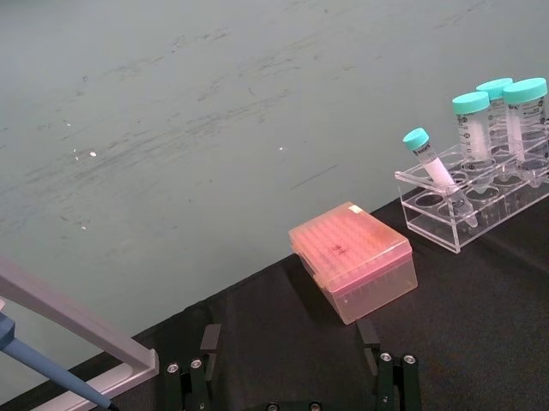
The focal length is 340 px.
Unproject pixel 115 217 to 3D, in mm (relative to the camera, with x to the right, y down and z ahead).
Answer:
(-297, 31, 623)

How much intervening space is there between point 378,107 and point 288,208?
291mm

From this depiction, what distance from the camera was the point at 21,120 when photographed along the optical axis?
0.536 meters

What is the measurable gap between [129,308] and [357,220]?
0.544 m

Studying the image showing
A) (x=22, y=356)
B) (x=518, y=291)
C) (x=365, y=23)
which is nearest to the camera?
(x=22, y=356)

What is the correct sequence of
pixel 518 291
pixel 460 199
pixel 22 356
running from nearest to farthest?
pixel 22 356 < pixel 518 291 < pixel 460 199

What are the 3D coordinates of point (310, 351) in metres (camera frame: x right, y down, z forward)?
(0.031, 0.132, 0.294)

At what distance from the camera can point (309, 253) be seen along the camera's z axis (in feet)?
1.088

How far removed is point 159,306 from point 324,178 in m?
0.439

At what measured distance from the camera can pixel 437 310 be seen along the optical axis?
283 millimetres

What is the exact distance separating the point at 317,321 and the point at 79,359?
60.5 cm

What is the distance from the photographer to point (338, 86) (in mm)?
682

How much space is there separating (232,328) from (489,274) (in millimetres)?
253

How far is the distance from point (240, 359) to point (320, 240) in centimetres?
13.7

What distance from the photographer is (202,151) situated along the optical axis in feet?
2.092

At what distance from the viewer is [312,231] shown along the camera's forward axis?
1.199 feet

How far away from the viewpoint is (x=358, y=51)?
0.674 metres

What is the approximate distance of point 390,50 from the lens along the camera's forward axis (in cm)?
69.5

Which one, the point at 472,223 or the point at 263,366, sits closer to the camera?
the point at 263,366

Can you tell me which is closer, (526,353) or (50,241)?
(526,353)

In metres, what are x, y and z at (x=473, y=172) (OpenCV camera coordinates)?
(0.213, -0.030, 0.360)

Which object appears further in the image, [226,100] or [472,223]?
[226,100]

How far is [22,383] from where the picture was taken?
0.659 metres
